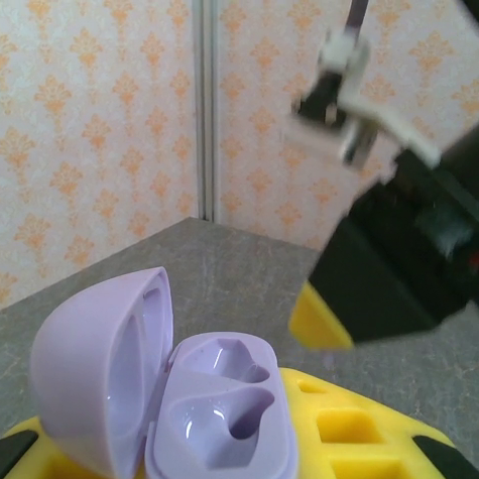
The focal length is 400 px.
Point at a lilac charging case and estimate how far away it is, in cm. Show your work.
Pixel: (199, 407)
Endpoints: (30, 376), (279, 376)
Apparent size = 279 - 30 = 249 px
Actual size ≈ 4.0 cm
Distance from the camera = focal length · actual size / apparent size = 400 · 4.0 / 249 = 6.4 cm
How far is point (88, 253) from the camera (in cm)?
69.1
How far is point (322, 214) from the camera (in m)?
0.79
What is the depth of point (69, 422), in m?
0.05
